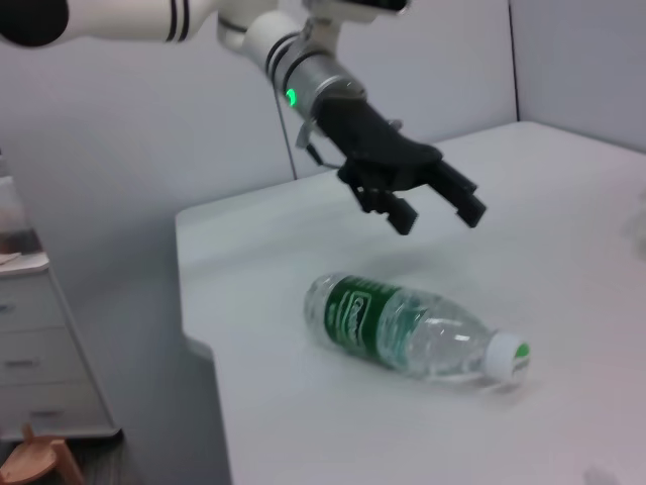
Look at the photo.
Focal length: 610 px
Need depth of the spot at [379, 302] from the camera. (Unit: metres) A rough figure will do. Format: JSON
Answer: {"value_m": 0.44}
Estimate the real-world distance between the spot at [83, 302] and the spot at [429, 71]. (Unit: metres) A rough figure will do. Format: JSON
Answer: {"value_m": 0.66}
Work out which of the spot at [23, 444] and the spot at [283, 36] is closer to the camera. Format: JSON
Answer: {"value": "spot at [283, 36]"}
